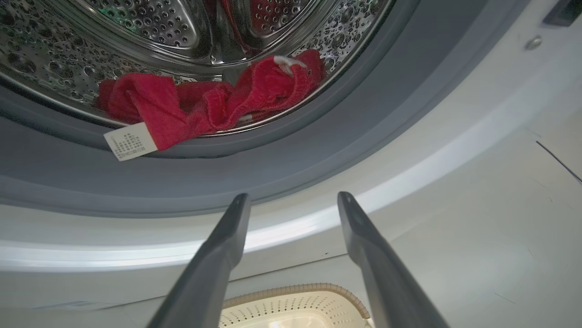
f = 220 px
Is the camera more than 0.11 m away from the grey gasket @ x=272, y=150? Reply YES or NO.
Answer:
YES.
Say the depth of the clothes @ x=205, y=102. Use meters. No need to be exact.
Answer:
~0.16 m.
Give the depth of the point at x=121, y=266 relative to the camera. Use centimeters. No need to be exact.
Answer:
~17 cm.
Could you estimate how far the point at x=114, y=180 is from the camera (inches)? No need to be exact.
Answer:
~5 in.
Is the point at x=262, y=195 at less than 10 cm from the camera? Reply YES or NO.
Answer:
NO.
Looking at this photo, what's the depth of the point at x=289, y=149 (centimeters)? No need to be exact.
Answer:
~16 cm.
